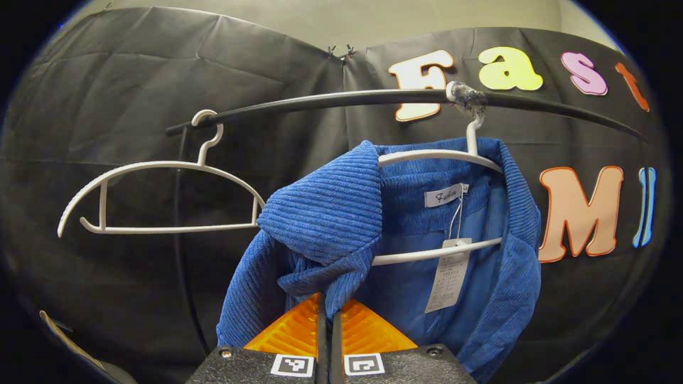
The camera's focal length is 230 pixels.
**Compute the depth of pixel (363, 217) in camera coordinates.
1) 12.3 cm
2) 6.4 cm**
1)

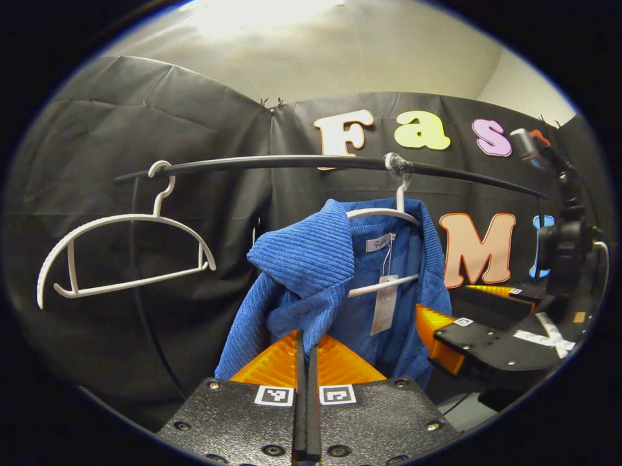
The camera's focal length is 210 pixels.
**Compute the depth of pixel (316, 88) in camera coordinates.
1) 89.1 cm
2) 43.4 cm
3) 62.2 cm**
1)

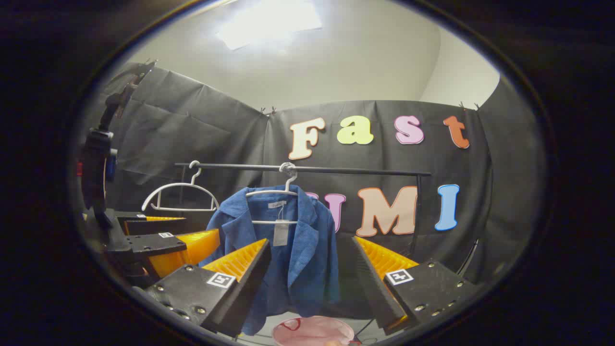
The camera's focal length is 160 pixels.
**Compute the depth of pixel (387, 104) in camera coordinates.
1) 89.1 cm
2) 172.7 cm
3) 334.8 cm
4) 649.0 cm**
1)

